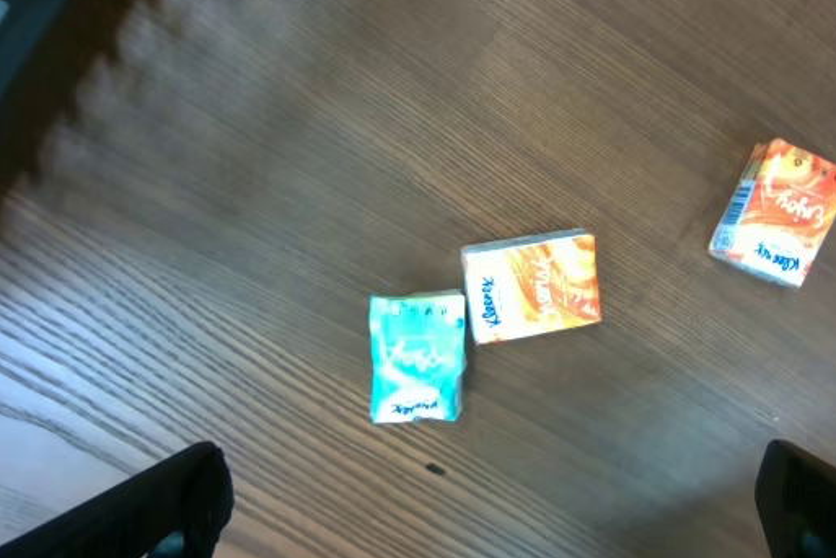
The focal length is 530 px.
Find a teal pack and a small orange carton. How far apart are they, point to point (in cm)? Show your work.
Teal pack: pixel (419, 320), depth ~ 27.5 cm
Small orange carton: pixel (784, 203), depth ~ 29.8 cm
Difference across the image ~ 21.4 cm
Depth difference = 29.8 - 27.5 = 2.3 cm
Total distance = sqrt(difference across the image**2 + depth difference**2) = sqrt(21.4**2 + 2.3**2) = 21.5 cm
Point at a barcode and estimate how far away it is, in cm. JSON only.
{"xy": [739, 203], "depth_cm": 31.1}
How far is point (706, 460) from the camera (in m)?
0.355
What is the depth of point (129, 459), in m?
0.302
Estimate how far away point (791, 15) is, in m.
0.312
